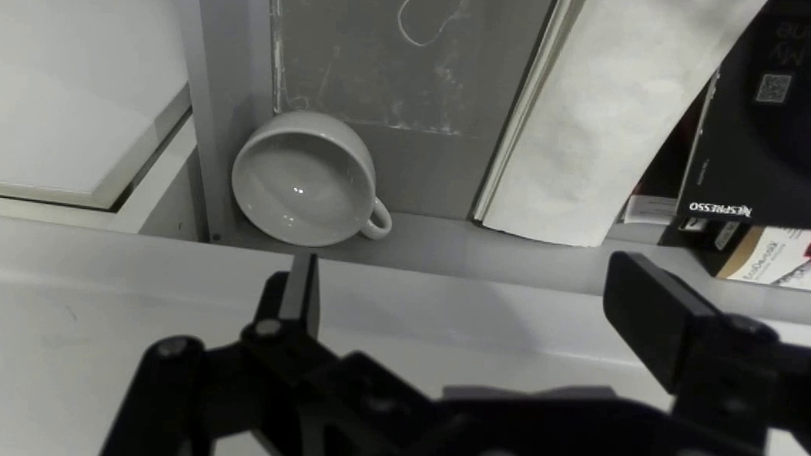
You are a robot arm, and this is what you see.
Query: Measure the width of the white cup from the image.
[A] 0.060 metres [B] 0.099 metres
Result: B
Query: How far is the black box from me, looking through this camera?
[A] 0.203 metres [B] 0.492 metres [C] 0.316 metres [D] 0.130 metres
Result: C
